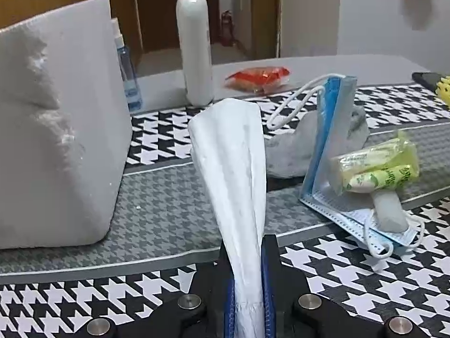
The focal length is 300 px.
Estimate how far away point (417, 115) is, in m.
0.353
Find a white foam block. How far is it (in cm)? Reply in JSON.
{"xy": [11, 135], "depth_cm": 13.3}
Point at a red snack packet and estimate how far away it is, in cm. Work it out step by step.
Position in the image: (254, 79)
Edge pixels: (225, 80), (287, 79)
Apparent size = √((287 - 225)² + (80 - 79)²) = 62 px
Actual size ≈ 9.0 cm
Distance = focal length × actual size / apparent size = 300 × 9.0 / 62 = 43.5 cm
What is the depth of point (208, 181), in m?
0.124
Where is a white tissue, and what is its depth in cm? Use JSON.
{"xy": [227, 137], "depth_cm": 13.7}
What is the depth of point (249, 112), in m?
0.151
